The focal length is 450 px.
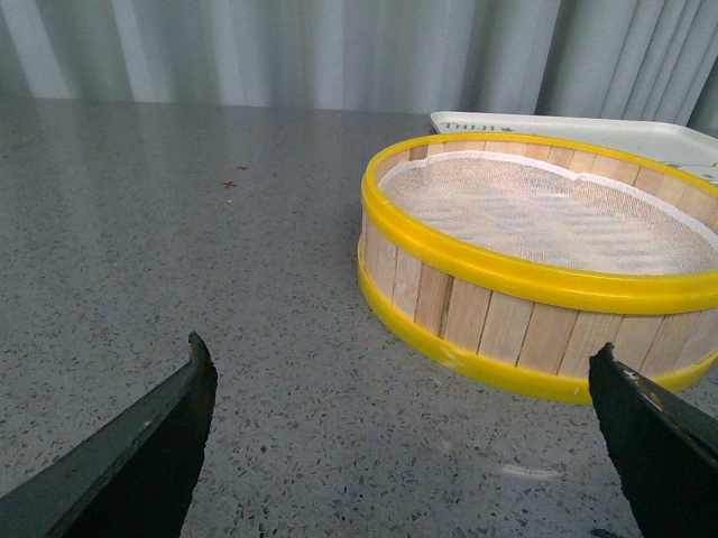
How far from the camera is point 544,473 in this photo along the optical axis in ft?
0.580

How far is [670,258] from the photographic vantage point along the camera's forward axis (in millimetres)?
271

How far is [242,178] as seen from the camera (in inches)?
17.04

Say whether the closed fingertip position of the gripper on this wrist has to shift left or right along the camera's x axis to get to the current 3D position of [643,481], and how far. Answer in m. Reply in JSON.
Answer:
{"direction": "right", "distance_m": 0.045}

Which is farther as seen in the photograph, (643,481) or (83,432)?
(83,432)

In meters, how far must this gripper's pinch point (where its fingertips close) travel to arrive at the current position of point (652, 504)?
0.054

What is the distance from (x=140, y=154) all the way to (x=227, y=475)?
1.376 ft

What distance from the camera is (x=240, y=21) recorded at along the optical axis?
63.4 cm

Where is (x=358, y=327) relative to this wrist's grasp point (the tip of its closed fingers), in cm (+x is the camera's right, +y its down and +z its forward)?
(-0.9, 0.7, 14.6)

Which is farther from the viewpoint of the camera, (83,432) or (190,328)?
(190,328)

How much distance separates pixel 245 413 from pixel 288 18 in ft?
2.103

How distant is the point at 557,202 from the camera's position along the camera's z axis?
0.339m

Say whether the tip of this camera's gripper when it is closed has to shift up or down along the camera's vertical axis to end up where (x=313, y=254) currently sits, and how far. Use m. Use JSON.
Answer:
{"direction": "up", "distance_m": 0.036}

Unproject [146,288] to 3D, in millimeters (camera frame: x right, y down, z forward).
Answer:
(-129, 8, 271)

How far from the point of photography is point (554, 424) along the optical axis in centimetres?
19.8

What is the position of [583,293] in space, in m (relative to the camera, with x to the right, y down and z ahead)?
(0.089, 0.007, 0.177)

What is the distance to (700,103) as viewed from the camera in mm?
716

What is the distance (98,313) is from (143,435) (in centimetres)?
20.8

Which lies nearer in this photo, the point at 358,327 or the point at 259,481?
the point at 259,481

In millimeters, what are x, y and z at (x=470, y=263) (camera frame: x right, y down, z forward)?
(48, -5, 191)

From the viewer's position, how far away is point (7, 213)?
34.9cm

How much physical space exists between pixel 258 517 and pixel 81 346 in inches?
5.30

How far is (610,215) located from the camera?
323mm

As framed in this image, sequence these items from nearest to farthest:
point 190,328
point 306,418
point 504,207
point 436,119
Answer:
point 306,418 → point 190,328 → point 504,207 → point 436,119

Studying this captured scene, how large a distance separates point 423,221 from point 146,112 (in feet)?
1.745

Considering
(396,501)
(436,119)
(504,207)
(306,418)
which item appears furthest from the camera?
(436,119)

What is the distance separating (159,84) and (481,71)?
502 mm
